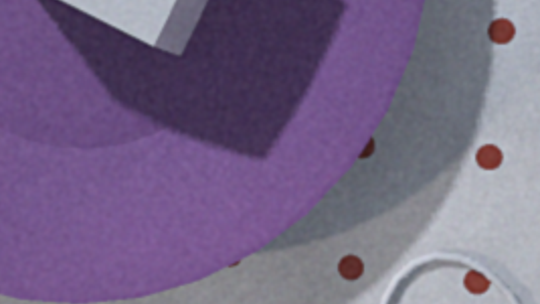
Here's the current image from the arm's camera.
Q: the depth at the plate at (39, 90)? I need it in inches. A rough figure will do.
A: It's roughly 10 in from the lens.
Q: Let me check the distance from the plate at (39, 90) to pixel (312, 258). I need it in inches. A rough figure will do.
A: It comes to 4 in.
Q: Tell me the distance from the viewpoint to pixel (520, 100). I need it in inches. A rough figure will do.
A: It's about 10 in away.
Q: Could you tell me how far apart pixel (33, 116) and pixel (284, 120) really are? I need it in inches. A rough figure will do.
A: About 4 in, straight-line.
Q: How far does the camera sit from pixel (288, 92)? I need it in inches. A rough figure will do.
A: Its depth is about 10 in.
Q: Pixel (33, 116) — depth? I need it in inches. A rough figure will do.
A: Pixel (33, 116) sits about 11 in away.
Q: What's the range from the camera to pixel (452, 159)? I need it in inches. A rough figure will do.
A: The depth is 10 in.
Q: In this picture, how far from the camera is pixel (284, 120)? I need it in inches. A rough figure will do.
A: It's roughly 10 in from the lens.
